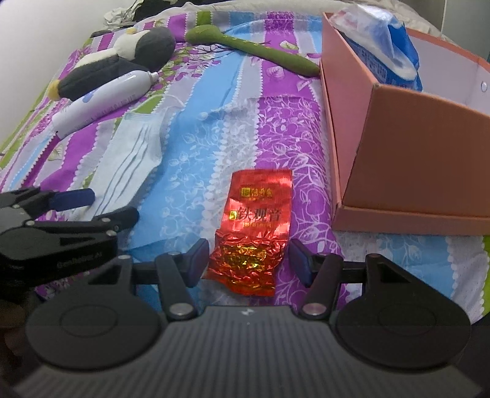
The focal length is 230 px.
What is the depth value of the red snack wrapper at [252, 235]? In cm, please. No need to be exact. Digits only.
15
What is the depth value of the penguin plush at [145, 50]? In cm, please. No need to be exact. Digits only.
39
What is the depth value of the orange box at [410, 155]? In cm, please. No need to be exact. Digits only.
10
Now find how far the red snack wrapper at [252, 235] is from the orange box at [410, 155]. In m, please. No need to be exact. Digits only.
0.11
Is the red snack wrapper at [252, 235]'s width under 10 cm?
yes
